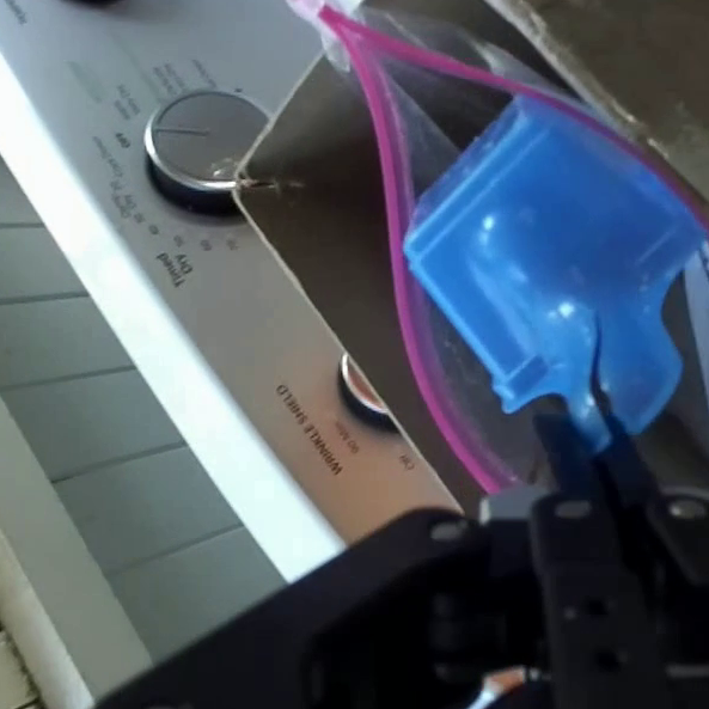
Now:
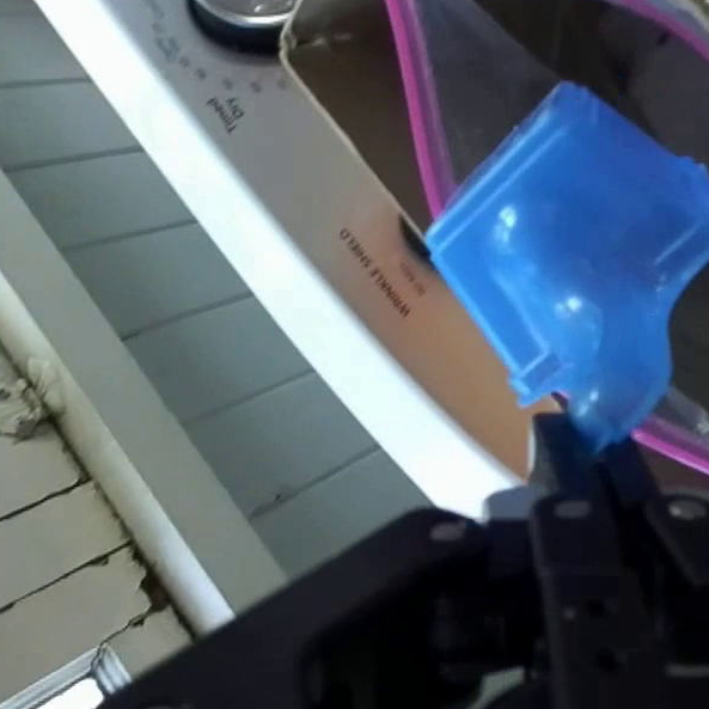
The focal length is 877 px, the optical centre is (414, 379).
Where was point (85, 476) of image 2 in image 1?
out of view
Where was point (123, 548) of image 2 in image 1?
[28, 707]
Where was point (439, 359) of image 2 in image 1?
[367, 519]
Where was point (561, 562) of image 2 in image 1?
on the gripper
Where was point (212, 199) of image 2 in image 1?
[152, 349]
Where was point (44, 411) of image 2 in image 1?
out of view
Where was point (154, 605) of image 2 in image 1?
out of view
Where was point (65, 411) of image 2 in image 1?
out of view
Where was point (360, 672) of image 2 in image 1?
on the gripper
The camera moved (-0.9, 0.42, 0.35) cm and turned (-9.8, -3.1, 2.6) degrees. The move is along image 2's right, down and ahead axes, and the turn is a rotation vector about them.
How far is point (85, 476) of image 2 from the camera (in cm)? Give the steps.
Same point in image 1: out of view, so can't triangulate
Estimated depth ≈ 57.3 cm
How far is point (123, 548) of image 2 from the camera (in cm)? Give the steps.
Same point in image 1: (28, 707)
Lens distortion: small
Corrected for the turn = (28, 707) rotated by (9.8, 3.1, -2.6) degrees = (111, 555)
Disparity in x = 111 - 123 = -12 px
Pixels from centre = 111 - 414 = -303 px
Depth = (focal length · move right - pixels from centre · move ahead) / disparity = (877 · (-0.9) - (-303) · 0.35) / (-12) = (-789.3 - (-106.05)) / (-12) = -683.25 / (-12) = 56.9 cm
